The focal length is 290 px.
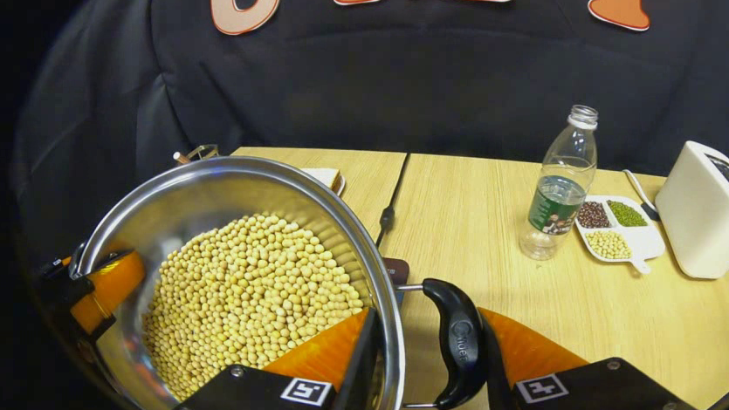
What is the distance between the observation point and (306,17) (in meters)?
0.478

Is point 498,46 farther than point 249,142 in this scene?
No

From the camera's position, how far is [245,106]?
2.206 feet

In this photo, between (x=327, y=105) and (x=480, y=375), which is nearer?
(x=480, y=375)

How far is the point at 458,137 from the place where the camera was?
54.8cm

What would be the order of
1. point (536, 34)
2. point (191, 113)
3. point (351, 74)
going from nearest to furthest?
point (536, 34), point (351, 74), point (191, 113)

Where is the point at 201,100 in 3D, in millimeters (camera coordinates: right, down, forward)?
(-507, -351, 713)

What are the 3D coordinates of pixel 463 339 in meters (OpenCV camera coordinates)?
(0.038, 0.063, 0.101)

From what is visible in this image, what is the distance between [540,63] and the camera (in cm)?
39.4

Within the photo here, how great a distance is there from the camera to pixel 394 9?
16.48 inches

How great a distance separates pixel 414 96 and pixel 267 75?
1.158ft

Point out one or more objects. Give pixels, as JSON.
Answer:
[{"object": "plastic bottle", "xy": [562, 187]}, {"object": "pot", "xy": [244, 289]}, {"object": "black cable", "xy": [388, 213]}, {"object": "white toaster", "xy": [711, 218]}, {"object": "wooden table", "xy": [471, 218]}]

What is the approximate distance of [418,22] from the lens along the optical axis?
1.385 ft

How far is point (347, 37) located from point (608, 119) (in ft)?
1.826

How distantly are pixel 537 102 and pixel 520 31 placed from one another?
0.161 m

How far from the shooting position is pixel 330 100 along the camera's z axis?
1.912 feet

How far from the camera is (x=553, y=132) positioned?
46.2 cm

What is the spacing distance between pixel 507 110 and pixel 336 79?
350 mm
